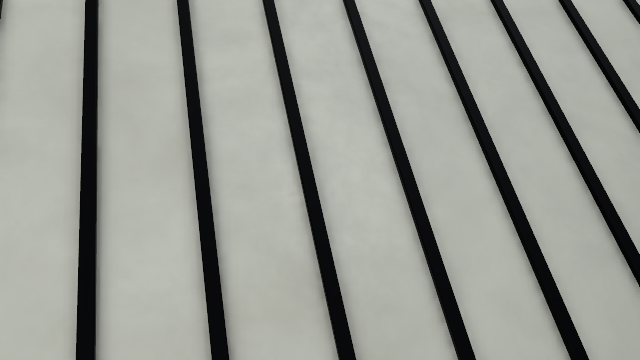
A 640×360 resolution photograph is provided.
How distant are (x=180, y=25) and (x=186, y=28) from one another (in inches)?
0.56

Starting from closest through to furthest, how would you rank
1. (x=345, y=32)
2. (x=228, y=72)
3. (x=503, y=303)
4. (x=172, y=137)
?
1. (x=503, y=303)
2. (x=172, y=137)
3. (x=228, y=72)
4. (x=345, y=32)

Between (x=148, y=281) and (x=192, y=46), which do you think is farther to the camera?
(x=192, y=46)

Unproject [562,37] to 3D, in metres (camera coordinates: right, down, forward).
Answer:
(0.552, -0.325, 1.220)

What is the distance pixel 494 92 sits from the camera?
1.100m

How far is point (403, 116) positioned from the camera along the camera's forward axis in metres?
1.035

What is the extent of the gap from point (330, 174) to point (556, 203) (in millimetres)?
416

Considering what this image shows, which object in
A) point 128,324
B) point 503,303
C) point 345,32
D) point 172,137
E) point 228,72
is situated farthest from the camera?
point 345,32

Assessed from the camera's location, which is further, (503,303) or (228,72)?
(228,72)

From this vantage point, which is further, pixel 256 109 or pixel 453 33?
pixel 453 33

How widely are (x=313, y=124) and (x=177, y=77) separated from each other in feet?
0.897

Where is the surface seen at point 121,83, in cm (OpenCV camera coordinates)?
(-36.6, -17.8, 98.8)

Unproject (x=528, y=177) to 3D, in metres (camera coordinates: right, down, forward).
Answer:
(0.388, -0.005, 0.996)

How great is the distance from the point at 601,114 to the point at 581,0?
14.26 inches

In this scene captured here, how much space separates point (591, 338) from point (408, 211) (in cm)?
34.7

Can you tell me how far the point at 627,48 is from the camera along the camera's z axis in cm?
122.9

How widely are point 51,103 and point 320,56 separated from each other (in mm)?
510

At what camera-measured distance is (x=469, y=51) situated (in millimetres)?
1155

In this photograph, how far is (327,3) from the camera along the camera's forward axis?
1176 mm

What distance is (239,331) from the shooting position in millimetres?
779

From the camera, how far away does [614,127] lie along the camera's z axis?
3.584 ft

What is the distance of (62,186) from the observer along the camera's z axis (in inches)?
34.00

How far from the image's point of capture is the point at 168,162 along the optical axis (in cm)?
91.3
